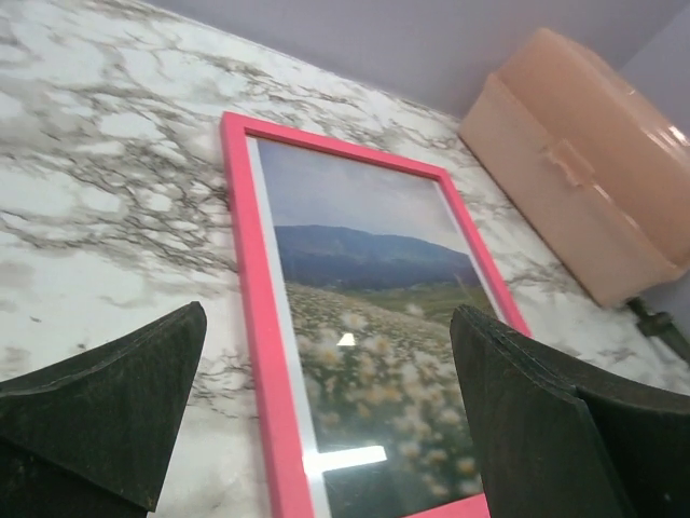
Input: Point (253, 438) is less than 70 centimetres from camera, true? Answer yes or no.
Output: yes
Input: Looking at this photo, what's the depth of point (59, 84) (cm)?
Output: Point (59, 84) sits about 39.6 centimetres away.
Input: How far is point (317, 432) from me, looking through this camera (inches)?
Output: Point (317, 432) sits about 12.5 inches away.
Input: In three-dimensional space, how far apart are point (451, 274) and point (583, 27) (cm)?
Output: Roughly 57.2 centimetres.
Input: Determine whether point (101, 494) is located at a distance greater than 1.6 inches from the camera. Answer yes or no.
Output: yes
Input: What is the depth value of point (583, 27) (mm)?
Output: It's about 742 millimetres away.
